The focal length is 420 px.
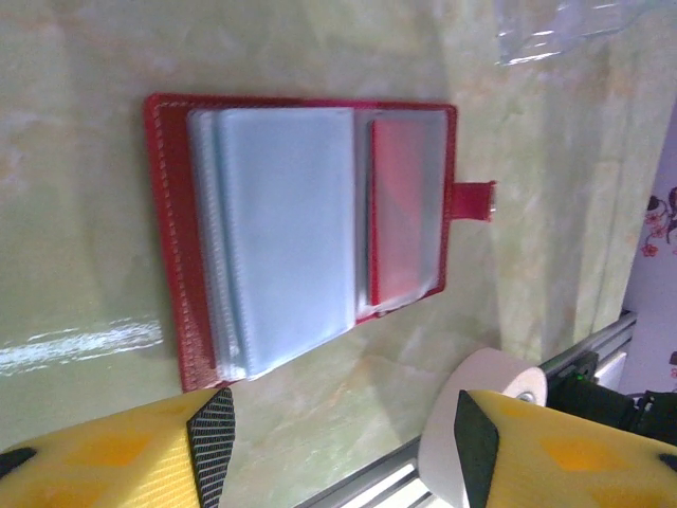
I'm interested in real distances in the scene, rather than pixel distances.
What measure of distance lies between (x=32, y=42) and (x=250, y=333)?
0.10 metres

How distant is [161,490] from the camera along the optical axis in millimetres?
62

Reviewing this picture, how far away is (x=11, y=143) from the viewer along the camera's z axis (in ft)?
0.34

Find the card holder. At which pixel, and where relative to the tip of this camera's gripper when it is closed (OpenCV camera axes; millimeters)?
(302, 228), offset (-15, -39, 61)

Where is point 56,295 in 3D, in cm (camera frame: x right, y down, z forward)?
(-8.1, 1.2, 11.8)

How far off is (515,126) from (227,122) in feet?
0.70

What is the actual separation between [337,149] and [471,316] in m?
0.18

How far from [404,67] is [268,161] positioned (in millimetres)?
93

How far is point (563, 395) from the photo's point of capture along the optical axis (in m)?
0.44

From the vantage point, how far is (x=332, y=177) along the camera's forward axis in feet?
0.53

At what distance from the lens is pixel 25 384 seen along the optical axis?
118mm

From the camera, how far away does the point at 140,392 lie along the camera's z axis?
14.1 centimetres

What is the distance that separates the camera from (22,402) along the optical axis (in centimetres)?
11.8

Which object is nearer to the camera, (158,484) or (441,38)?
(158,484)

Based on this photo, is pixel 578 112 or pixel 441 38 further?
pixel 578 112

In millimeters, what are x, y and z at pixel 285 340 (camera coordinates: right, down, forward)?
(-21, 33, 160)

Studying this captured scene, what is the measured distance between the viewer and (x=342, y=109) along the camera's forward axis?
15.8 centimetres

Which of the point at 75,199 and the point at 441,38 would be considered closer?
the point at 75,199
